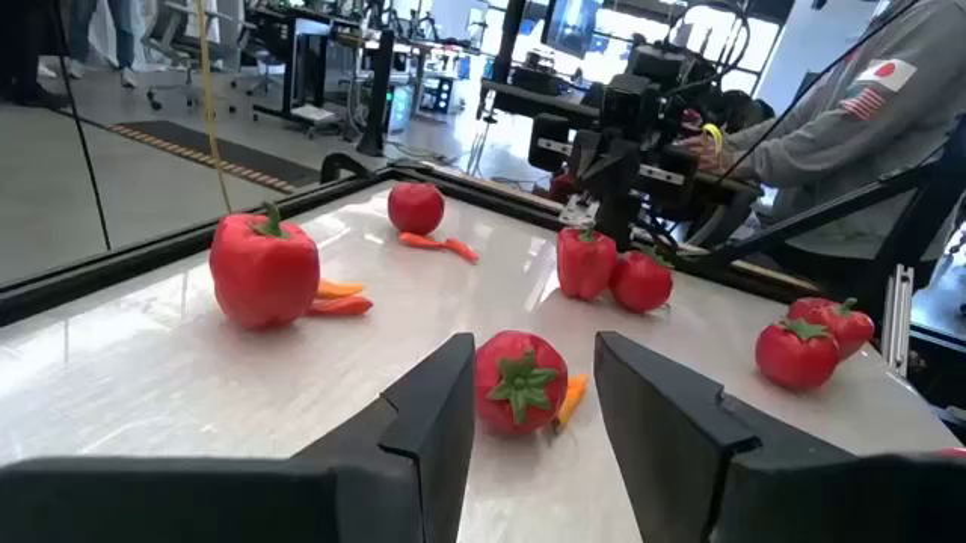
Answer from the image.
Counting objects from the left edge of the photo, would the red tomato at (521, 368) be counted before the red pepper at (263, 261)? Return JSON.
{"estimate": "no"}
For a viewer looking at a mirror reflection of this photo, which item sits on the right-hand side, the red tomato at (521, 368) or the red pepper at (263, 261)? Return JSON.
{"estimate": "the red pepper"}
